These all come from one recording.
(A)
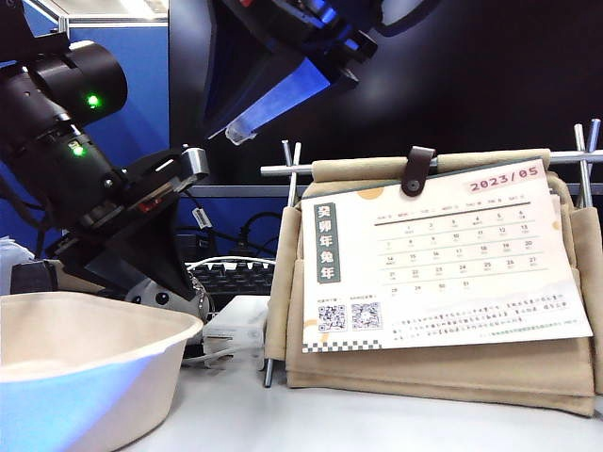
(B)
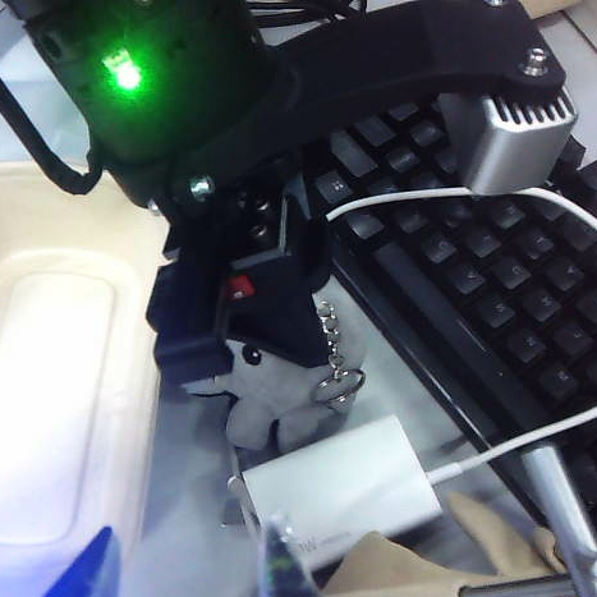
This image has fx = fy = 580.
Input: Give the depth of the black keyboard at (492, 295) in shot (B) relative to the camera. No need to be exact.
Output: Approx. 10 inches.
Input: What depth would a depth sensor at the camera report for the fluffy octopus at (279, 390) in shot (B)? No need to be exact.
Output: Approx. 9 inches.
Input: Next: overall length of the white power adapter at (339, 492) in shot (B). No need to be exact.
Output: Approx. 2 inches.
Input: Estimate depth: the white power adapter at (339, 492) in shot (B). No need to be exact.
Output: Approx. 9 inches.
